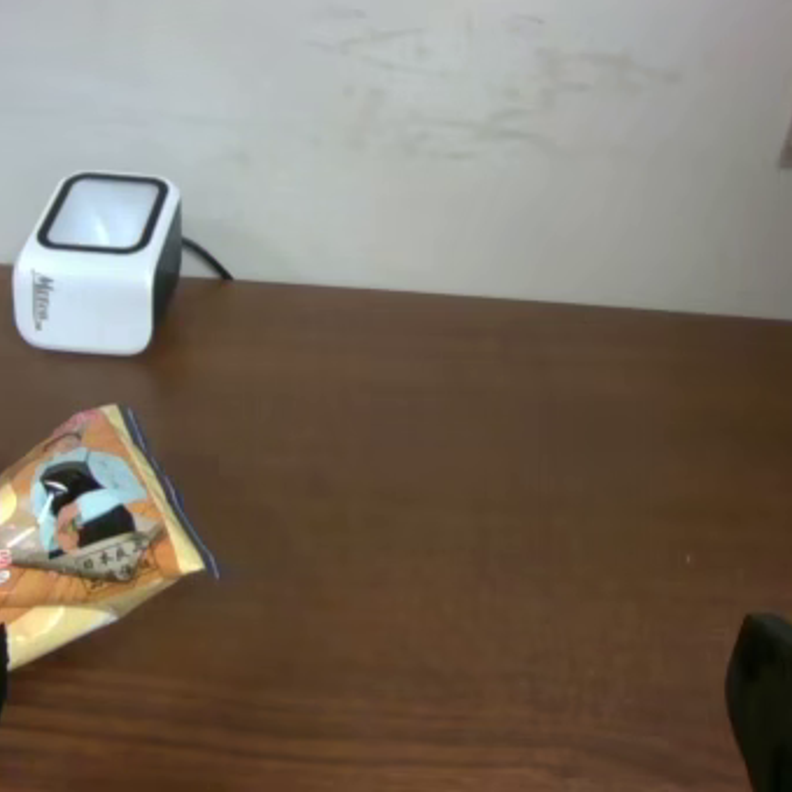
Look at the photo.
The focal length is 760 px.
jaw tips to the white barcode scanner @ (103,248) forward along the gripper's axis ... 406 millimetres.
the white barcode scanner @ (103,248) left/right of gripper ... Left.
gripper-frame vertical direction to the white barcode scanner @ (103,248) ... Down.
